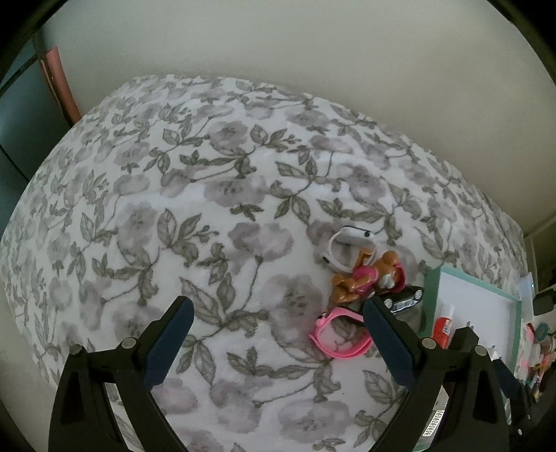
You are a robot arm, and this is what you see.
1. Please report the distance between the lens and the spot at (425, 119).
[a] 309mm
[b] 170mm
[a] 309mm
2. Tell me if the spot at (442, 253) is nearer to the camera than 100mm.
[a] No
[b] Yes
[a] No
3. What is the depth value of the spot at (300, 161)?
[a] 574mm
[b] 272mm
[c] 61mm
[d] 129mm
[b] 272mm
4. What's the depth of the spot at (444, 236) in this frame?
[a] 130mm
[b] 462mm
[c] 245mm
[c] 245mm
5. What is the distance between the spot at (216, 153) and the spot at (445, 163), measured point to point?
[a] 1377mm
[b] 435mm
[c] 2451mm
[d] 774mm
[b] 435mm
